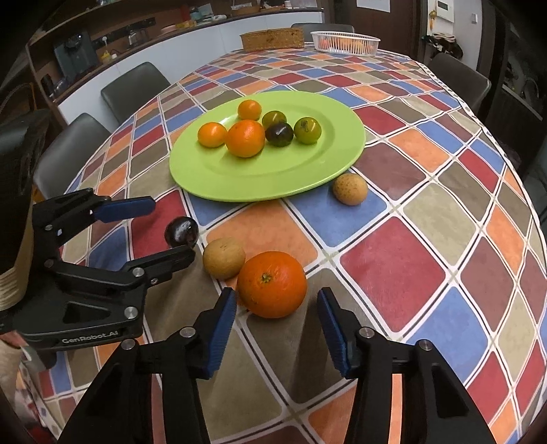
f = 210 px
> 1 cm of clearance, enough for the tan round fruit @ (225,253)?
no
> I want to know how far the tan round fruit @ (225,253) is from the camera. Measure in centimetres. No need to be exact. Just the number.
13
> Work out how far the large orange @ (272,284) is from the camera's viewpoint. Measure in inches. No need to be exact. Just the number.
4
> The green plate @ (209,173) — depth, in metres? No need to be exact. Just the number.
0.19
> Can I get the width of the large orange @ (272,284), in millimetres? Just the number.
39
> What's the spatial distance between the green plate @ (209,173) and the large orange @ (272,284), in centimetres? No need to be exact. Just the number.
13
